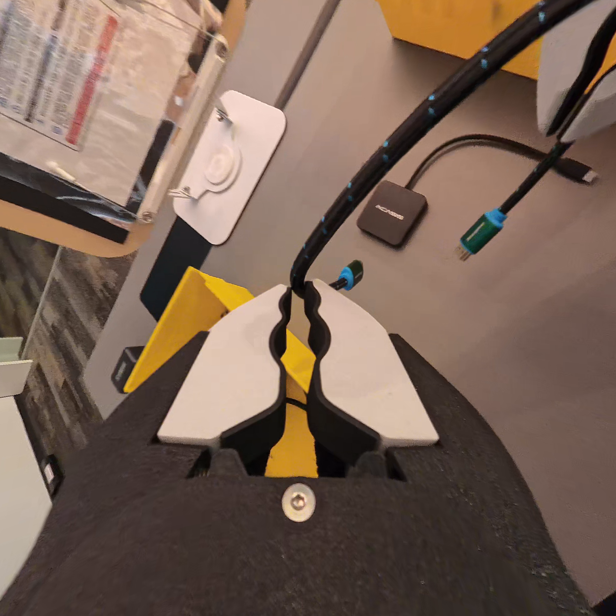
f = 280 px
The camera depth at pixel 63,118 is 26.1 cm.
In the real scene, pixel 534,218 and pixel 321,247 are separated by 26.7 cm, point to point.
Of the two, pixel 544,4 and pixel 572,461, the farther is pixel 572,461.
